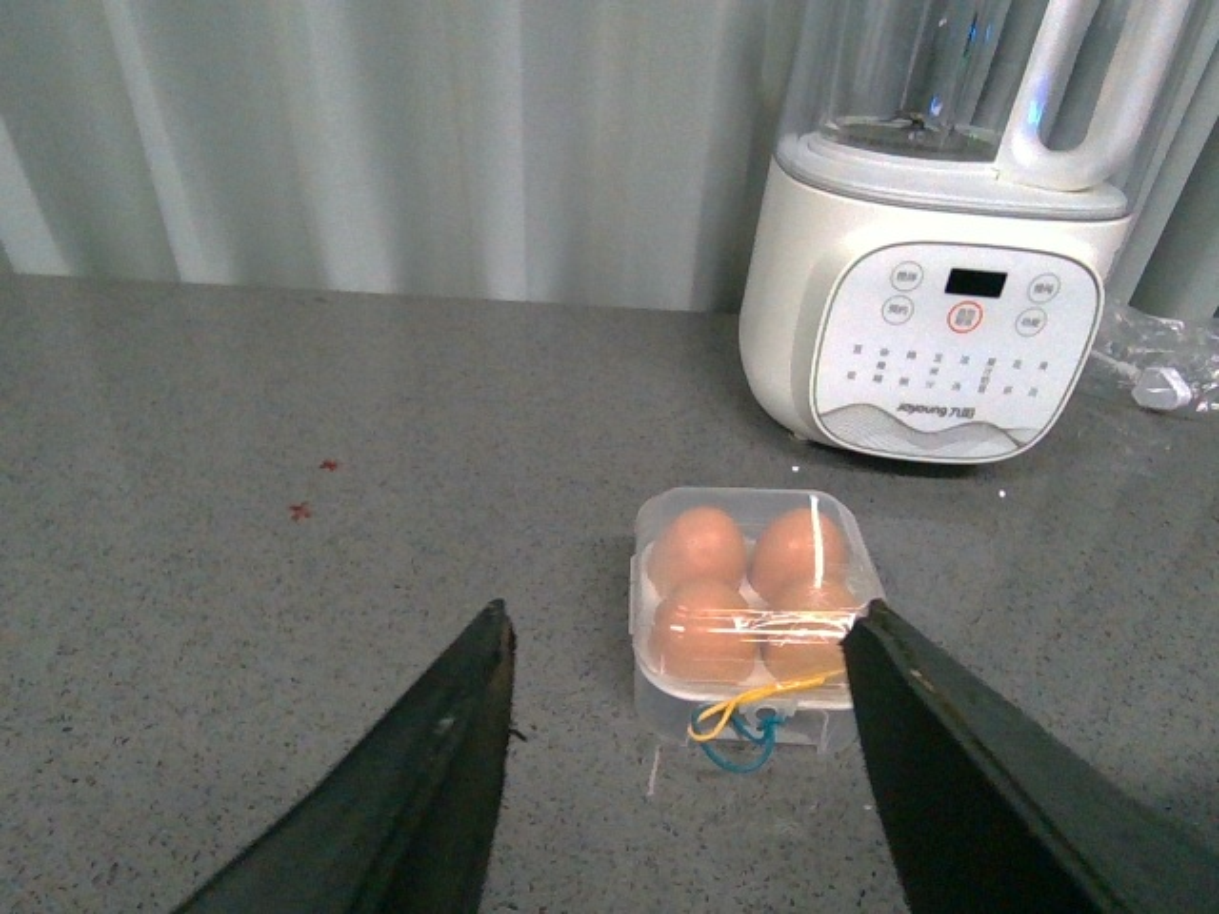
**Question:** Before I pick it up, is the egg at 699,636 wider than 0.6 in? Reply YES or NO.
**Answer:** YES

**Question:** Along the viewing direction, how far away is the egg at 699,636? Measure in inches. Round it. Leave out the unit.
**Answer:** 11

